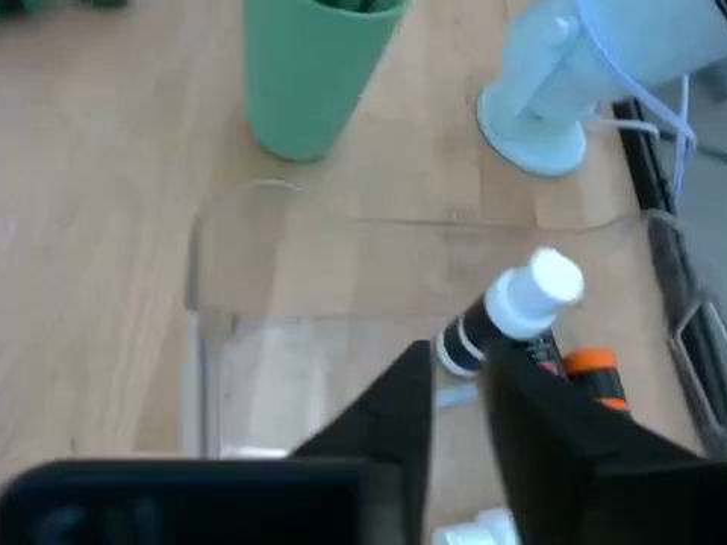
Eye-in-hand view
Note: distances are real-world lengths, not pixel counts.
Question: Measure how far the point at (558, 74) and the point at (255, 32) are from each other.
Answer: roughly 0.198 m

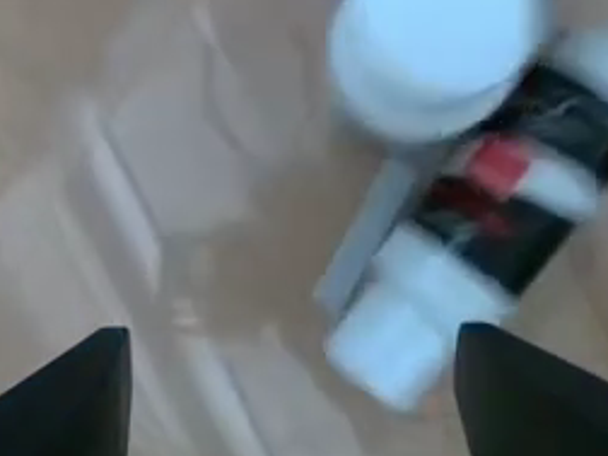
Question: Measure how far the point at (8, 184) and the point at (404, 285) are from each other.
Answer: roughly 0.115 m

